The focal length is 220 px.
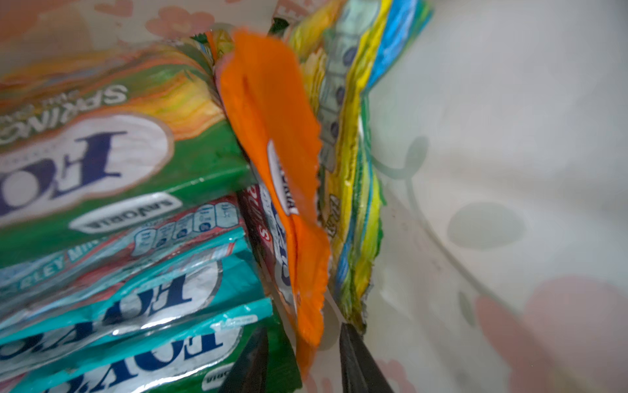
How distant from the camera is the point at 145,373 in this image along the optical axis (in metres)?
0.104

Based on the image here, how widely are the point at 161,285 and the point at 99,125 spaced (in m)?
0.068

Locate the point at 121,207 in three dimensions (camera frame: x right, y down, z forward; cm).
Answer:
(-6.0, -0.1, 7.2)

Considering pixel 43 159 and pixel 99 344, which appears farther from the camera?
pixel 99 344

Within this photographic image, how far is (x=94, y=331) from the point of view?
0.330ft

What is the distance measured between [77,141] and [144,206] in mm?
32

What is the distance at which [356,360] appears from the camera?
0.069 metres

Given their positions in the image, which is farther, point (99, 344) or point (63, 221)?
point (99, 344)

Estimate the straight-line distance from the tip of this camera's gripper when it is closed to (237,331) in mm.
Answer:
39

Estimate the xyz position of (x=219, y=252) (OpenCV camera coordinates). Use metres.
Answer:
(-0.041, 0.019, 0.108)

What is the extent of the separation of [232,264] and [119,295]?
5.1 centimetres

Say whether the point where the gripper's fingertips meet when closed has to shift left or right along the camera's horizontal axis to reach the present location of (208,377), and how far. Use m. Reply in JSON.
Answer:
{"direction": "left", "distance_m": 0.046}

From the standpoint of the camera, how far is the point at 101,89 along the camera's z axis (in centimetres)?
8.7

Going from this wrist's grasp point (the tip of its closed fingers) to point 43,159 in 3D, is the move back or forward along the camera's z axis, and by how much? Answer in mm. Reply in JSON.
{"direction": "back", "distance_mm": 20}

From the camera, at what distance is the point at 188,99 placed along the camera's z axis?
0.088 meters

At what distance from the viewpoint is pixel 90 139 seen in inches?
3.04

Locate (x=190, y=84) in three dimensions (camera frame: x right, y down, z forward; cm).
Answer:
(-4.6, -4.9, 9.0)

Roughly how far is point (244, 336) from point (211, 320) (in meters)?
0.020

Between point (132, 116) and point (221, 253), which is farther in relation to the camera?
point (221, 253)

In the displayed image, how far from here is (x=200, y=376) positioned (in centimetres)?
10.9

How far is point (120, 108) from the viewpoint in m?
0.083

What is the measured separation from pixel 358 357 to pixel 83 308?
0.120 meters

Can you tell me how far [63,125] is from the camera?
79 millimetres

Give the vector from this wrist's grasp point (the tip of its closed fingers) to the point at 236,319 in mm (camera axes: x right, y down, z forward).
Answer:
(-32, 0, 16)
